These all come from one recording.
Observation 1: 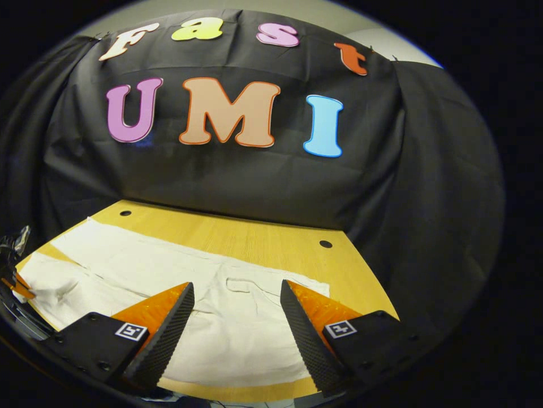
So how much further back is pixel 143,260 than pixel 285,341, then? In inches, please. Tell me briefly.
by 5.1 inches
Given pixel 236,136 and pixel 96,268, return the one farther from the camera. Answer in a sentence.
Pixel 236,136 sits farther back.
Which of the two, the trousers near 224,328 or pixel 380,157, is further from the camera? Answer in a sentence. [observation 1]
Pixel 380,157 sits farther back.
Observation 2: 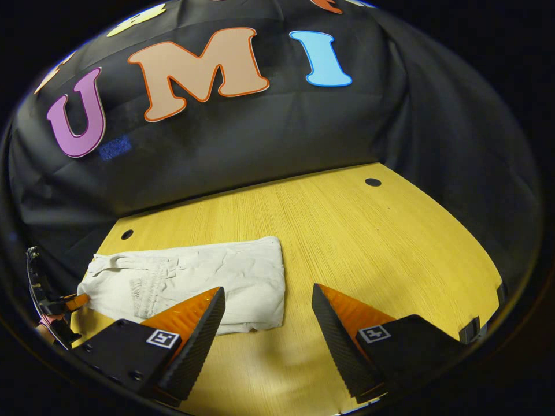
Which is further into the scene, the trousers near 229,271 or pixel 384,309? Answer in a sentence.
The trousers near 229,271 lie farther out.
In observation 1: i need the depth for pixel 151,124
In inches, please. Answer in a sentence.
The depth is 20.6 inches.
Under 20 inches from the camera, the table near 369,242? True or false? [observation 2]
True.
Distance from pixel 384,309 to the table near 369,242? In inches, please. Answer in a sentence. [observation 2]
It comes to 6.8 inches.
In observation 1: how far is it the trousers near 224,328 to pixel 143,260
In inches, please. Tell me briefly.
Looks like 12.2 inches.
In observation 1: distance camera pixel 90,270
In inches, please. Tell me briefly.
10.2 inches or so.
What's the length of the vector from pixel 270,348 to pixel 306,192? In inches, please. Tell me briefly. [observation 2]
roughly 18.8 inches
